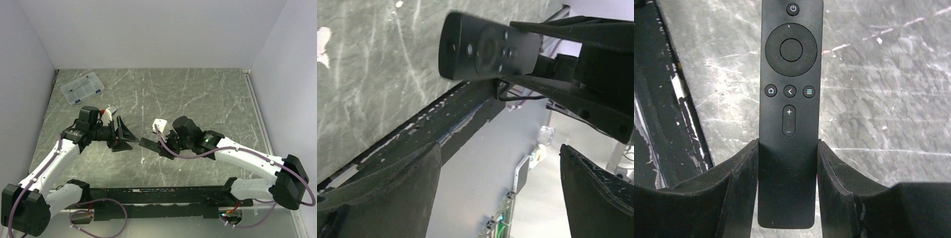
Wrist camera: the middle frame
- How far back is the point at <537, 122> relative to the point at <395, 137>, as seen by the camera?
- 52.4 centimetres
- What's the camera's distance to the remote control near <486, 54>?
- 18.4 centimetres
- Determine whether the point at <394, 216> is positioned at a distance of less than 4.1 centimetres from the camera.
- No
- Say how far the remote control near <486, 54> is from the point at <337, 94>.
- 15.3 centimetres
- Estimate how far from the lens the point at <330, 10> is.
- 23.3 centimetres
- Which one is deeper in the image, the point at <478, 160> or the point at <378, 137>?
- The point at <478, 160>
